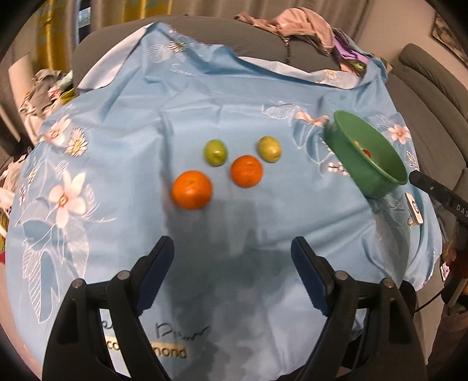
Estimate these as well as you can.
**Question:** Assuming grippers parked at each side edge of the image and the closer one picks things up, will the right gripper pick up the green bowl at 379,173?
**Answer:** yes

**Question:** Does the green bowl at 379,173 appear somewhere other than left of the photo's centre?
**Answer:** yes

